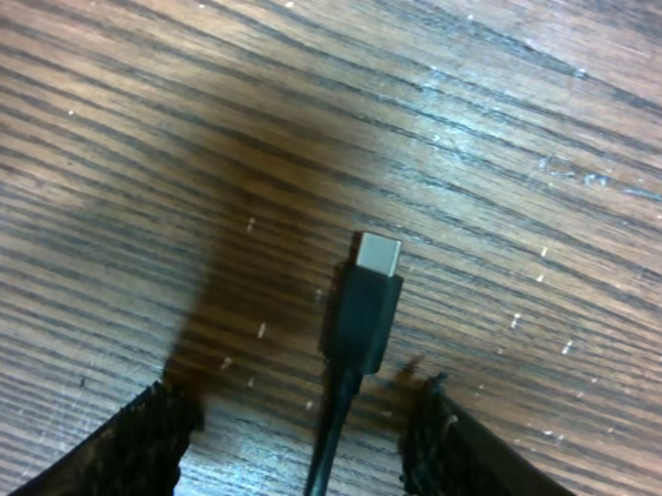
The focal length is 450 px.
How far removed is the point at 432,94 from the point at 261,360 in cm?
6.6

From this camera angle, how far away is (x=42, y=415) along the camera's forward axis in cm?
9.7

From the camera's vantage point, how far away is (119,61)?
3.42 inches

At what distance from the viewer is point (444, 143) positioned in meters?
0.092

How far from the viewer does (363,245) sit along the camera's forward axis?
0.307 feet

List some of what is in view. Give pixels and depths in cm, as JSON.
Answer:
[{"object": "silver-tipped connector", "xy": [375, 262], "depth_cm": 9.4}, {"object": "black charger", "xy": [359, 324], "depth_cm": 9.4}]

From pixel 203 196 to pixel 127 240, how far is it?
1.9cm

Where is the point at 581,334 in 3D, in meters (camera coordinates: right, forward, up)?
(0.053, 0.098, -0.018)

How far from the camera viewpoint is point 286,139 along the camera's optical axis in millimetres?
90

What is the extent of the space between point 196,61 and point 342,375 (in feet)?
0.236

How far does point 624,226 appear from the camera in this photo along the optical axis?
0.095m

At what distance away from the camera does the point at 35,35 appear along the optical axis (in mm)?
85

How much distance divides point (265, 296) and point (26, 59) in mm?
69

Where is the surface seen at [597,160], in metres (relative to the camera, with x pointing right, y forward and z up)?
(0.054, 0.093, 0.018)

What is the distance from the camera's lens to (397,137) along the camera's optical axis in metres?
0.091
